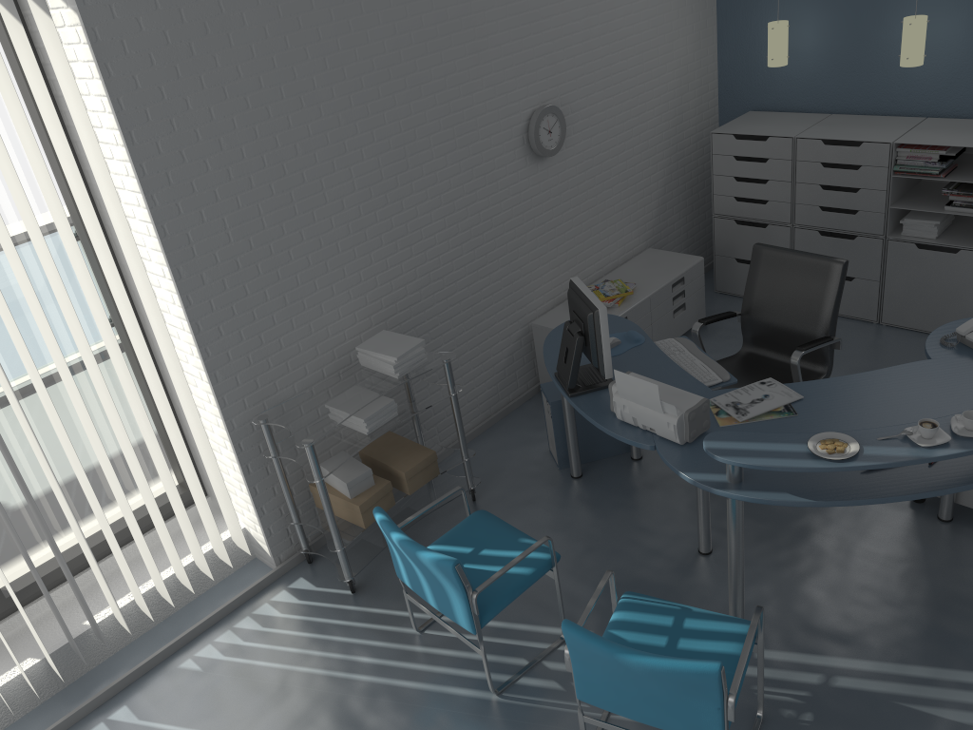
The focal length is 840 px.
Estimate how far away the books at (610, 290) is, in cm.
503.9
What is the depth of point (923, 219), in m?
4.95
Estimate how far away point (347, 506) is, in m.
3.85
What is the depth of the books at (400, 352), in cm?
391.9
